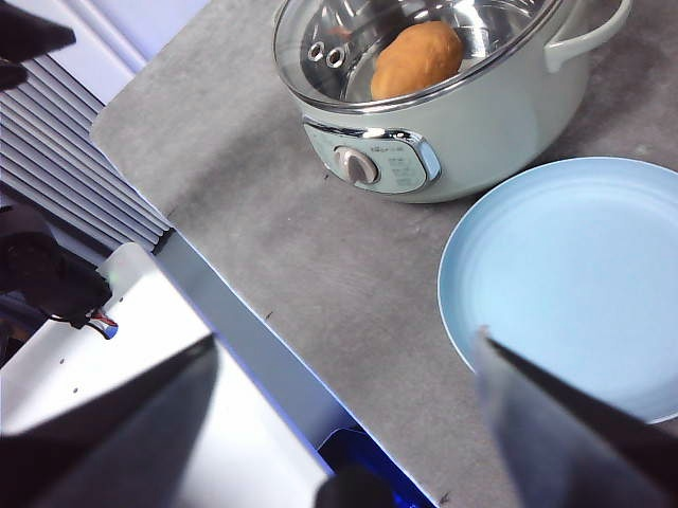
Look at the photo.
[request] Assuming the gripper stays put, which way should the rounded golden-brown potato at (425, 55) be moved to align with it? Answer left or right.
[reply] left
[request] Going from the rounded golden-brown potato at (425, 55) to the lid at (328, 44), what are the camera-frame left/right, up/down and forward/back distances? Answer in cm.
[reply] 7.9 cm to the left, 3.7 cm up and 6.5 cm forward
